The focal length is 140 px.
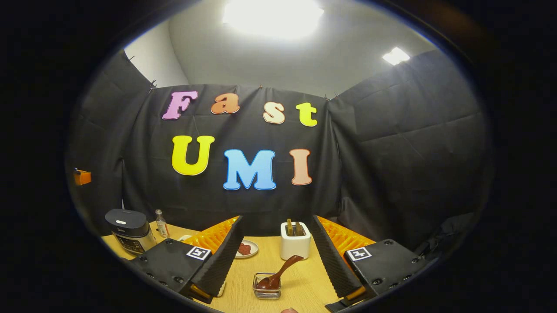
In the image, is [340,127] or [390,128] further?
[340,127]

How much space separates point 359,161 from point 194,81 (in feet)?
10.94

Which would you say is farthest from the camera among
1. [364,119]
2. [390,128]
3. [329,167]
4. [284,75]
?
[284,75]

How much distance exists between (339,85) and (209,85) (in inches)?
92.97

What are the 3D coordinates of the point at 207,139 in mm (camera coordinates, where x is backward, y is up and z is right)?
(-925, 164, -528)

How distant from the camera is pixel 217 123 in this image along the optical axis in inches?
38.82

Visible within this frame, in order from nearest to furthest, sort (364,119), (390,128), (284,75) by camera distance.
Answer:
(390,128)
(364,119)
(284,75)

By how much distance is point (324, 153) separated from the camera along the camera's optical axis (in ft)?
3.64

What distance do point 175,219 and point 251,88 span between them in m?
1.42

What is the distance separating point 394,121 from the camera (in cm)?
62.5

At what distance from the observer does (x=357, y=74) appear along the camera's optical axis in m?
1.82

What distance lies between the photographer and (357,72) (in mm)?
1774

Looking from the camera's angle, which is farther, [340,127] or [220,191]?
[340,127]

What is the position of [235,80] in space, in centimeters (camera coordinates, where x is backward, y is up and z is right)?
(-231.7, 181.0, -89.4)

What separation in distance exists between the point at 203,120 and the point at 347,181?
1262 millimetres

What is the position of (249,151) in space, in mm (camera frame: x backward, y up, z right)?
(-1009, 63, -215)

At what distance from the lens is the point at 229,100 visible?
3.417 feet

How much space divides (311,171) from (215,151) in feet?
2.47

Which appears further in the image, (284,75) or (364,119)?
(284,75)

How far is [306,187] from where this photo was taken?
40.79 inches

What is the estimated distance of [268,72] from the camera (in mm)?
2122

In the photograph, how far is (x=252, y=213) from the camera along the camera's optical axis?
0.90 m

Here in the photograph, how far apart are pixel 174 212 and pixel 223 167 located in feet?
1.89
